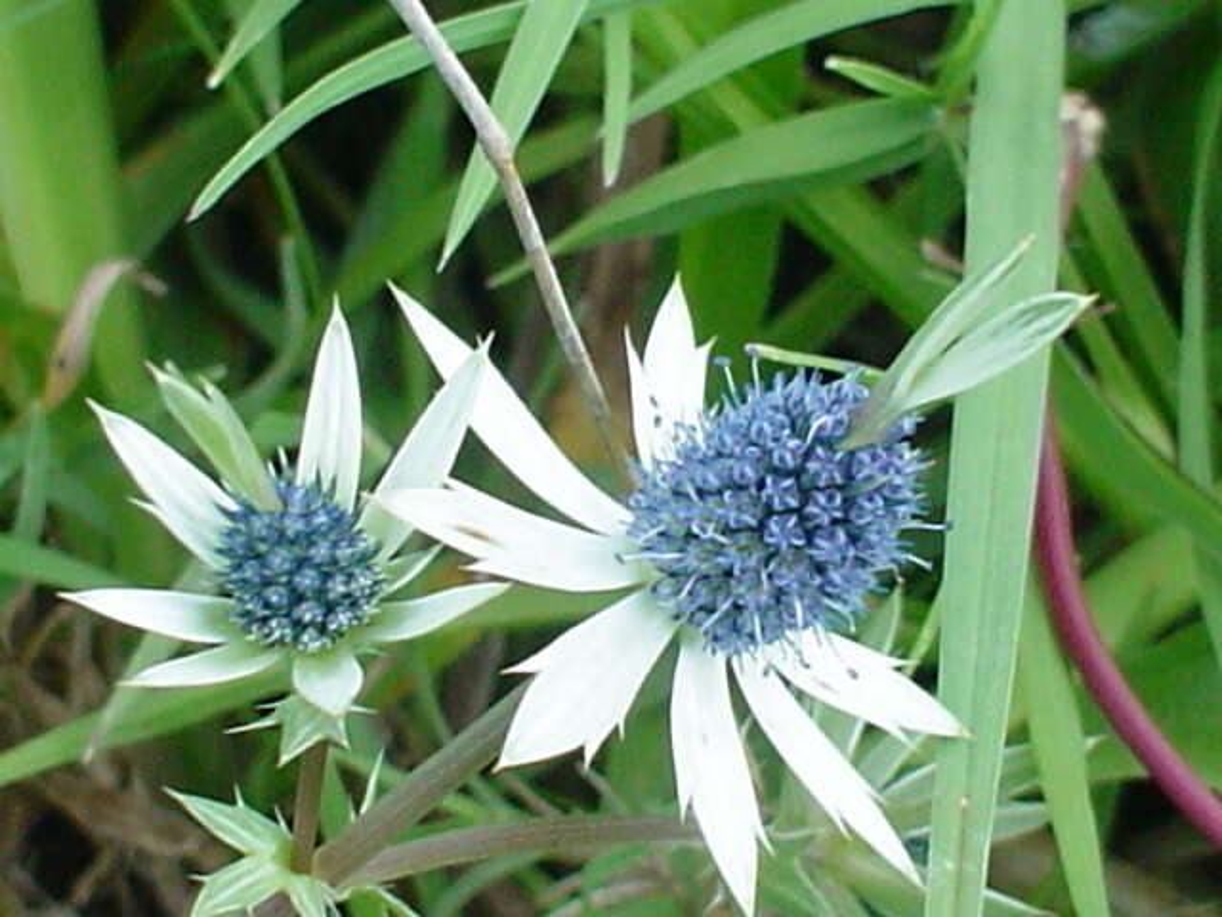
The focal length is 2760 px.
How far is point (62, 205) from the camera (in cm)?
15.6
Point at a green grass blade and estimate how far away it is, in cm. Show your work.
Pixel: (757, 169)
Edge pixels: (493, 279), (928, 115)
Span in the image = √((928 - 493)² + (279 - 115)²) = 465 px
Actual span ≈ 2.4 cm
Depth = focal length · actual span / span in the image = 2760 · 2.4 / 465 = 14.2 cm
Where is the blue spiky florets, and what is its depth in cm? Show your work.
Pixel: (774, 514)
Edge pixels: (655, 595), (907, 419)
Span in the image = √((907 - 655)² + (595 - 419)²) = 307 px
Actual span ≈ 1.3 cm
Depth = focal length · actual span / span in the image = 2760 · 1.3 / 307 = 11.7 cm
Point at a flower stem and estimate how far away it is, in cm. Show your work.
Pixel: (520, 843)
Edge pixels: (348, 881), (692, 828)
Span in the image = √((692 - 348)² + (881 - 828)²) = 348 px
Actual span ≈ 1.5 cm
Depth = focal length · actual span / span in the image = 2760 · 1.5 / 348 = 11.9 cm
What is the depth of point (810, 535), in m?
0.112
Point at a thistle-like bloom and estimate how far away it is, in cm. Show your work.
Pixel: (289, 535)
Edge pixels: (132, 681), (484, 363)
Span in the image = √((484 - 132)² + (681 - 363)²) = 474 px
Actual span ≈ 2.0 cm
Depth = focal length · actual span / span in the image = 2760 · 2.0 / 474 = 11.6 cm
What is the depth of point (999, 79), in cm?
14.0
